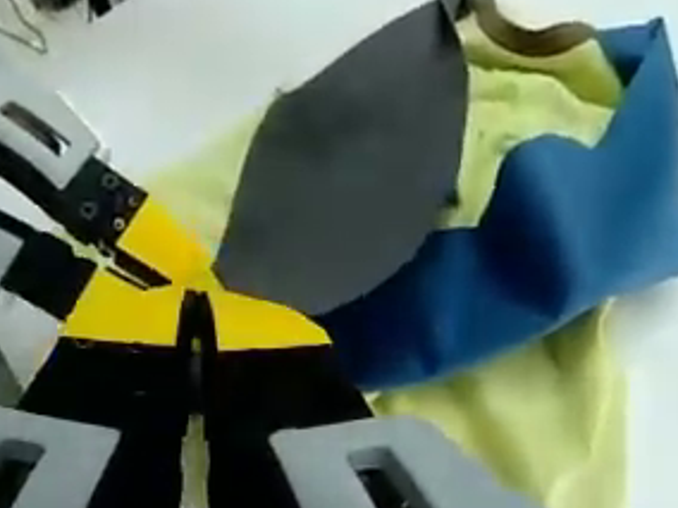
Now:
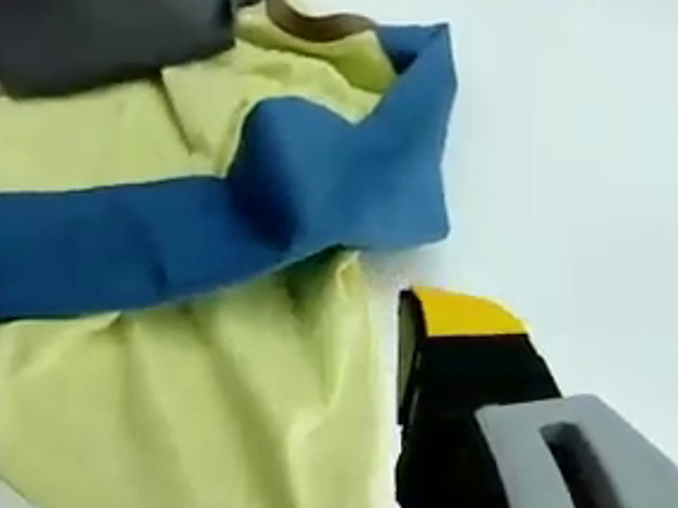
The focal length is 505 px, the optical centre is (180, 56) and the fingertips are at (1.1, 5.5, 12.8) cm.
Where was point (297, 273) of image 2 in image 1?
[560, 329]
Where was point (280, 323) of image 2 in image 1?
[543, 380]
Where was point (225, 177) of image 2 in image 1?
[478, 227]
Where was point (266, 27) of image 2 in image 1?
[481, 43]
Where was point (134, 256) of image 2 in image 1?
[402, 331]
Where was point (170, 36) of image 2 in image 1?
[400, 72]
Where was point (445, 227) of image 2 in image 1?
out of view
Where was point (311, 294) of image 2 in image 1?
[568, 345]
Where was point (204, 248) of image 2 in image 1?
[473, 316]
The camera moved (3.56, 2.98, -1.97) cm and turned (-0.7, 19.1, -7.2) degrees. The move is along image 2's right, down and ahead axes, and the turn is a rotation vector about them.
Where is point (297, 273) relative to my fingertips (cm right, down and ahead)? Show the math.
Same point in image 1: (560, 329)
Lens distortion: too large to triangulate
Estimated depth ≈ 21.1 cm
Right of the camera ≈ 5.3 cm
Down from the camera ≈ 9.9 cm
Offset = (right, down, depth) - fingertips = (5.3, 9.9, 21.1) - (1.1, 5.5, 12.8) = (4.2, 4.4, 8.3) cm
Between the fingers? no
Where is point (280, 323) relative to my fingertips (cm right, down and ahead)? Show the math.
Same point in image 1: (543, 380)
Lens distortion: too large to triangulate
Estimated depth ≈ 19.3 cm
Right of the camera ≈ 4.3 cm
Down from the camera ≈ 11.5 cm
Offset = (right, down, depth) - fingertips = (4.3, 11.5, 19.3) - (1.1, 5.5, 12.8) = (3.2, 6.0, 6.5) cm
Between the fingers? no
